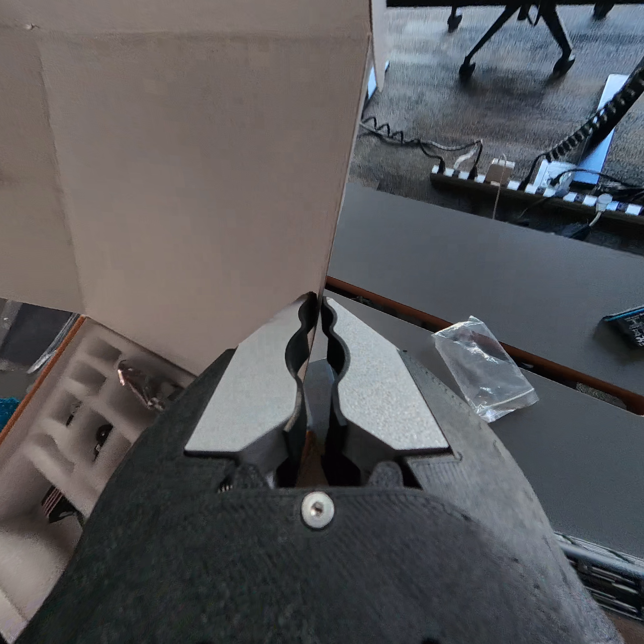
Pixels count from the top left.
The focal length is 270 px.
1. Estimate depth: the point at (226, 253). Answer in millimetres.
194 millimetres
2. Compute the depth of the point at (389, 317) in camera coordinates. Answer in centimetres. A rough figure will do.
35 centimetres
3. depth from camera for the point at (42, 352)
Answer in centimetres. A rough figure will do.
46 centimetres
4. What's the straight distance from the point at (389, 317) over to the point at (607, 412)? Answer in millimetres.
236 millimetres
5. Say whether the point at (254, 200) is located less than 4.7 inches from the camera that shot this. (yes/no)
No
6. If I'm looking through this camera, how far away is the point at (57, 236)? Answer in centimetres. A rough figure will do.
26 centimetres
